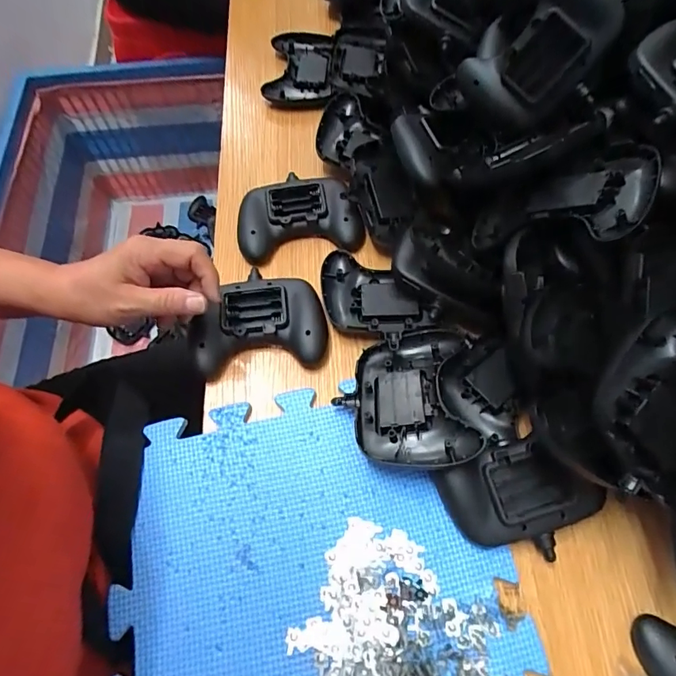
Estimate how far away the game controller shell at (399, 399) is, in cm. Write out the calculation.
Edges: (333, 400), (483, 445)
Physical size ~ 12.4 cm
Size in pixels = sqrt((483 - 333)**2 + (445 - 400)**2) = 157 px
Focal length ~ 460 px
Distance = focal length * physical size / size in pixels = 460 * 12.4 / 157 = 36.3 cm
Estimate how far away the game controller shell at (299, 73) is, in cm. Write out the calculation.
Edges: (297, 32), (297, 107)
Physical size ~ 8.9 cm
Size in pixels = 107 - 32 = 75 px
Distance = focal length * physical size / size in pixels = 460 * 8.9 / 75 = 54.6 cm
